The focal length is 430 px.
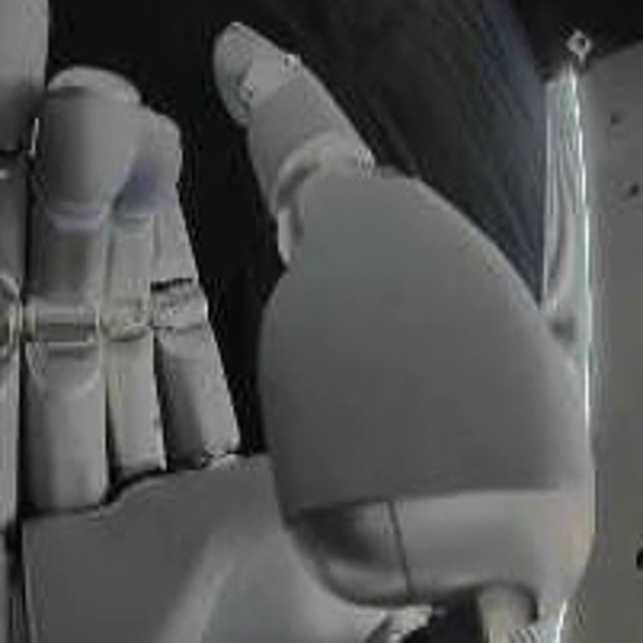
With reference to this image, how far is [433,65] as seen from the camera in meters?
1.335

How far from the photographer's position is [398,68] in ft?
3.789

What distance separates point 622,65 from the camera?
2408 millimetres

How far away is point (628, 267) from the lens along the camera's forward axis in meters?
1.924

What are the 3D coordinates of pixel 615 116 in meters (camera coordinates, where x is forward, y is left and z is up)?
(2.336, -1.942, 0.932)

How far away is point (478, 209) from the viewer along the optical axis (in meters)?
1.516

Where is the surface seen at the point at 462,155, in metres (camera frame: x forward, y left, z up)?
(1.452, -0.512, 0.451)

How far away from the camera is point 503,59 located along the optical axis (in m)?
2.028

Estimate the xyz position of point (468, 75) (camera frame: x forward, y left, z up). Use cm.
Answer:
(158.5, -62.4, 76.4)

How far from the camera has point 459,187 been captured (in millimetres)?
1409

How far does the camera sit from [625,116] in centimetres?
228.1

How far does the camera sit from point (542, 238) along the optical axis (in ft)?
7.639
